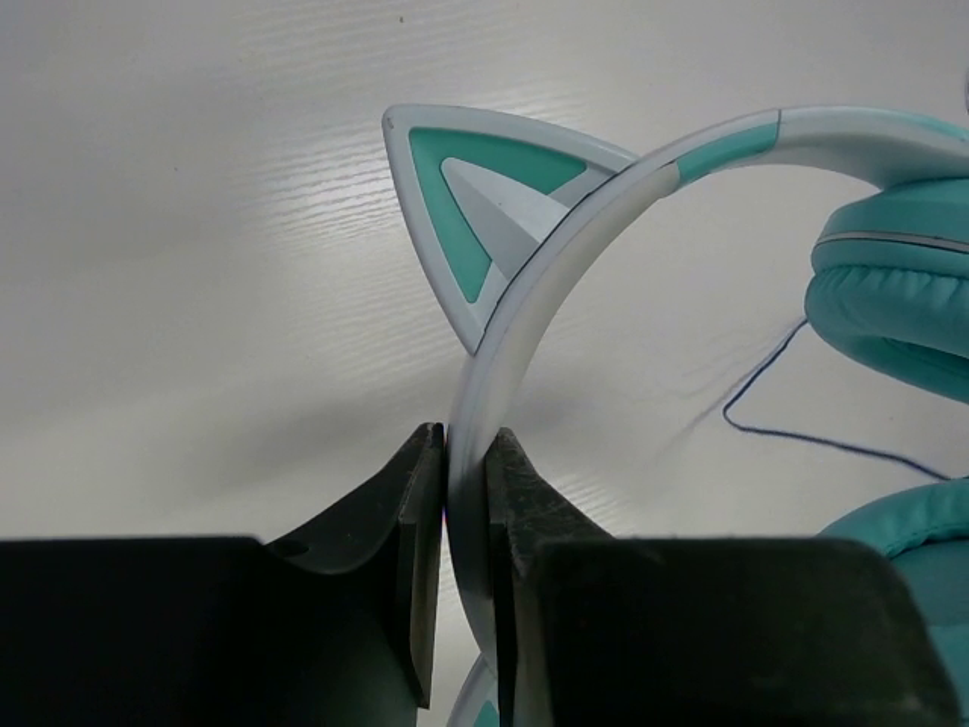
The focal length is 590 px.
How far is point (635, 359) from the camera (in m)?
0.341
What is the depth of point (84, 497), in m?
0.250
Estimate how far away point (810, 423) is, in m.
0.387
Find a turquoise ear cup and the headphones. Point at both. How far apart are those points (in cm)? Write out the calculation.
Turquoise ear cup: at (886, 299), depth ≈ 13.1 cm
Headphones: at (512, 203), depth ≈ 12.0 cm
Gap across the image ≈ 8.6 cm
Depth gap = 13.1 - 12.0 = 1.1 cm
Straight-line distance = √(gap across the image² + depth gap²) = √(8.6² + 1.1²) = 8.7 cm
